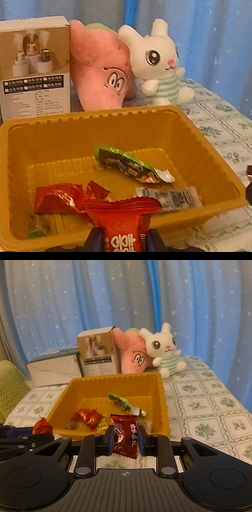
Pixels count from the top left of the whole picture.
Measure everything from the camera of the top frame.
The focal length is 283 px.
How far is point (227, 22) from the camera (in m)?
0.728
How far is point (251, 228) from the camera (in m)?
0.344
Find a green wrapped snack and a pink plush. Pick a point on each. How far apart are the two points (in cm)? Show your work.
Green wrapped snack: at (129, 163), depth ≈ 38.2 cm
Pink plush: at (101, 71), depth ≈ 50.9 cm
Gap in the image plane ≈ 18.3 cm
Depth gap = 50.9 - 38.2 = 12.7 cm
Distance = √(gap in the image plane² + depth gap²) = √(18.3² + 12.7²) = 22.3 cm
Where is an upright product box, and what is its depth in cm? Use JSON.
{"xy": [33, 70], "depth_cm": 45.1}
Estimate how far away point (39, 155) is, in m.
0.398
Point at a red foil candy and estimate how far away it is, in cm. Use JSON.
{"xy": [57, 197], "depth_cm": 32.2}
